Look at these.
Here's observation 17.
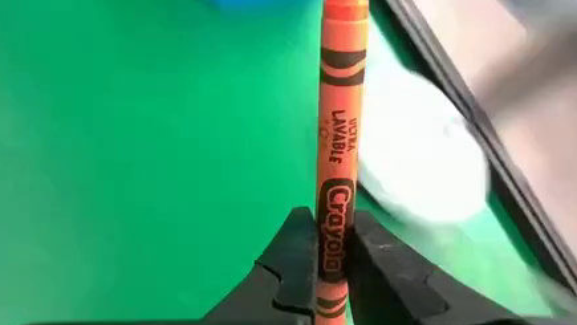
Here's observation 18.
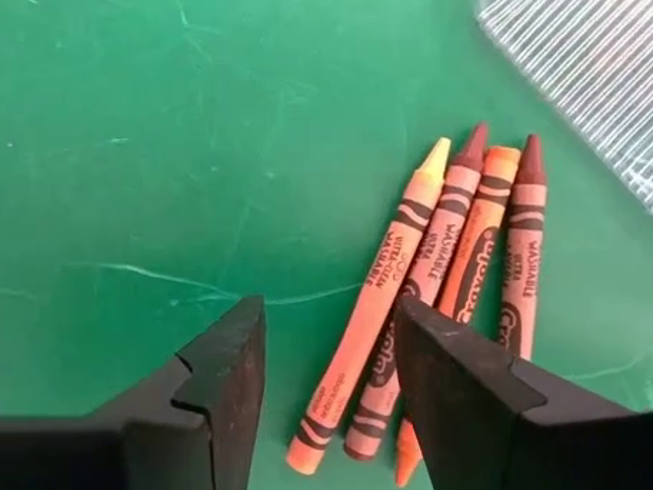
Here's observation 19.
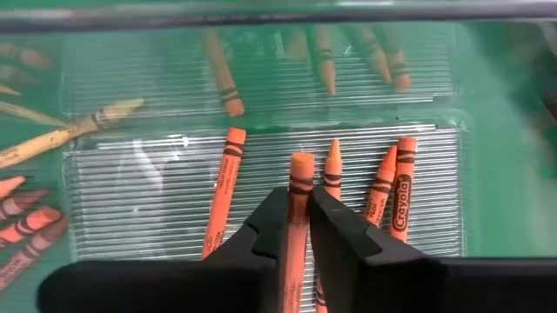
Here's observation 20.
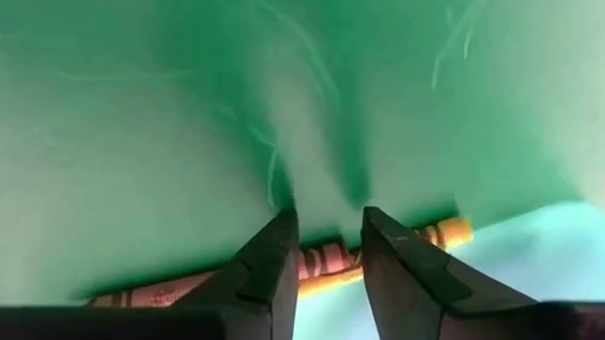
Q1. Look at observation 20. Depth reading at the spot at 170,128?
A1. about 8.7 cm

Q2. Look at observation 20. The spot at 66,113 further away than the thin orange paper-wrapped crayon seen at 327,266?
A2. no

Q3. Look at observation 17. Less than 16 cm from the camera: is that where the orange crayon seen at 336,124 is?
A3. yes

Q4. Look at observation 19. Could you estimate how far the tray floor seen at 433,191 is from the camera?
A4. about 15.1 cm

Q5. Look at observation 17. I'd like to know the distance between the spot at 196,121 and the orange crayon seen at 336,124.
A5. about 26.8 cm

